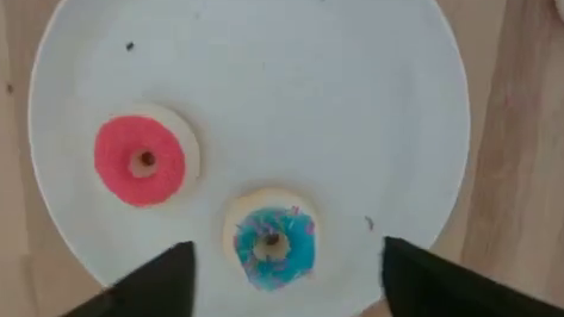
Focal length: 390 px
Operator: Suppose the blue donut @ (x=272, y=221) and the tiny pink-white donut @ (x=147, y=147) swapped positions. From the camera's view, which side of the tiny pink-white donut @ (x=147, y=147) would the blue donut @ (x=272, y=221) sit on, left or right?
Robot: left
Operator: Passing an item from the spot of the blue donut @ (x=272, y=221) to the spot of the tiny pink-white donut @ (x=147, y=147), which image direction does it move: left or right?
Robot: left
